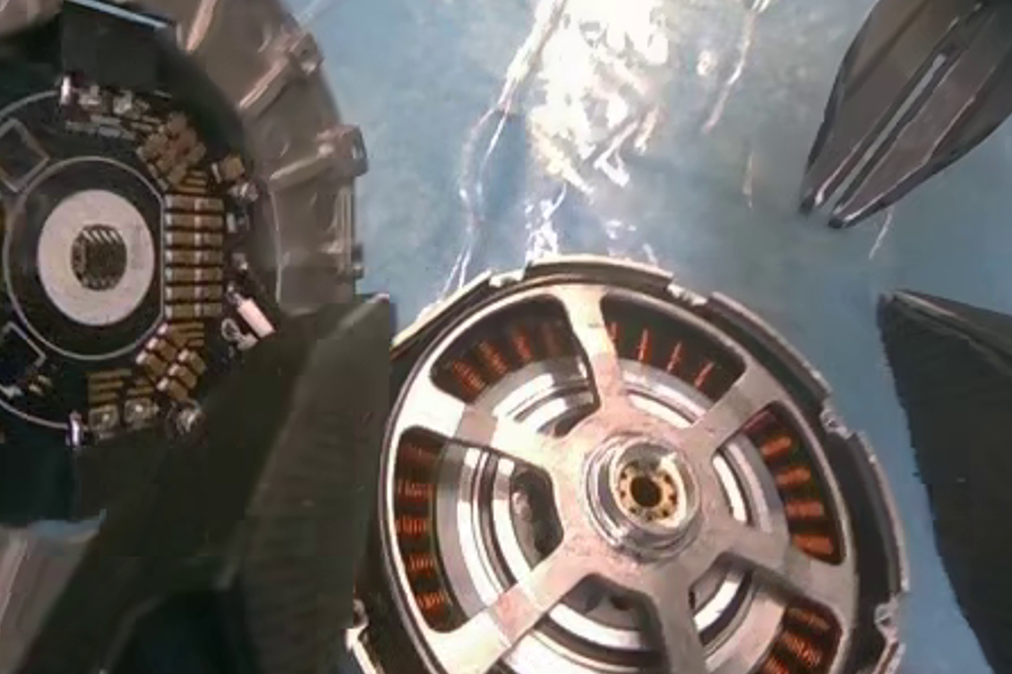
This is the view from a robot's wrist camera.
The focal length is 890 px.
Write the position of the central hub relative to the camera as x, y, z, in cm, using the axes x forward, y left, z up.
(14.1, -1.7, -3.9)
